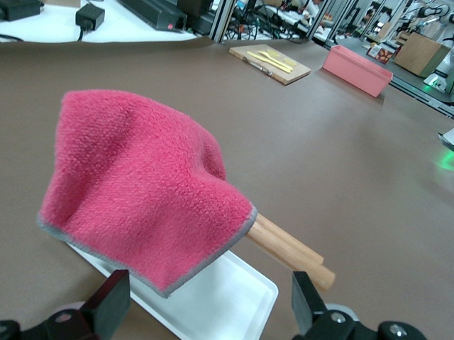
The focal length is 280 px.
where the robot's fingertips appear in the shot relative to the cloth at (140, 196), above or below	below
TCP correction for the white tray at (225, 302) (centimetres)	0.7 right / 8.1 down
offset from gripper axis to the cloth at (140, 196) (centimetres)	4.5 left / 4.7 up
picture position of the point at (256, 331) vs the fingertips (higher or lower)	lower
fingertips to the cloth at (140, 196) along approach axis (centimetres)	1.1
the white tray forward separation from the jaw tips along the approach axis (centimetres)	11.0
